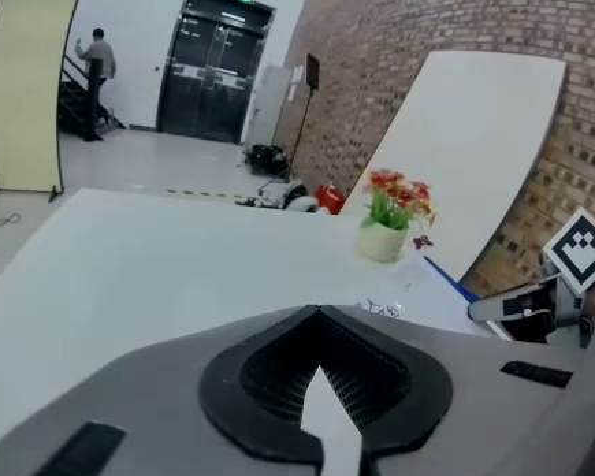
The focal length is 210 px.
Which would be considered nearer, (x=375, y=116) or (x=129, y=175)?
(x=375, y=116)

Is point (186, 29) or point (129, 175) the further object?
point (186, 29)

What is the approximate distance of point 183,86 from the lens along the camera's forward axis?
342.2 cm

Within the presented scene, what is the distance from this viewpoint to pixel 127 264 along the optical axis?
10.02 inches

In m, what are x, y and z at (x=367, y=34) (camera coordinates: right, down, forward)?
(0.699, -2.097, 1.450)

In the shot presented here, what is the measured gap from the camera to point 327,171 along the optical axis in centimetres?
217.3

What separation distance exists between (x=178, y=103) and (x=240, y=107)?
54.31 inches

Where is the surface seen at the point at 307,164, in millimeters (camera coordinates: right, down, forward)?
(120, -963, 2599)

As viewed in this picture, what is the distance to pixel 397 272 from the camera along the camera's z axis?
409mm

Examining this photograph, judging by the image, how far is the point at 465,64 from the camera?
0.709 metres

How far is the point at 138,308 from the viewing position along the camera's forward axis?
0.214 metres

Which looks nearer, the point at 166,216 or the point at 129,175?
the point at 166,216

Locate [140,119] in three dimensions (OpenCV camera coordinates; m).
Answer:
(-3.445, -2.378, 3.424)

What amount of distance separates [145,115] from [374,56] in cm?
456.4

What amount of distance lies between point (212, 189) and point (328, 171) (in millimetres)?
1337

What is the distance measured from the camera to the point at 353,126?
5.797 ft

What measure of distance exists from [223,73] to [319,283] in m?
5.080

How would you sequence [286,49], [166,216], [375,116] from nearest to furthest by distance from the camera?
1. [166,216]
2. [375,116]
3. [286,49]

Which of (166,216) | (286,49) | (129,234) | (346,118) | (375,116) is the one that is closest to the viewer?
(129,234)

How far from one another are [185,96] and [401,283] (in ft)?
16.927

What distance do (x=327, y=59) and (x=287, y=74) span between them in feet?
4.565

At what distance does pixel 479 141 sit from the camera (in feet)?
2.276

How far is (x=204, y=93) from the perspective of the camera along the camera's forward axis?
3655 mm
